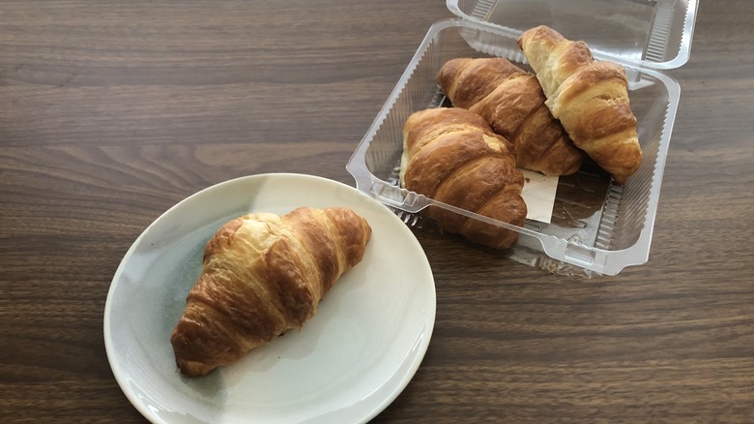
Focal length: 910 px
- est. length of the croissant at pixel (x=263, y=282): 13.0 centimeters
- the croissant at pixel (x=263, y=282) breadth: 7.3 centimeters
- viewer distance to the croissant at pixel (x=263, y=282): 51.6 centimeters
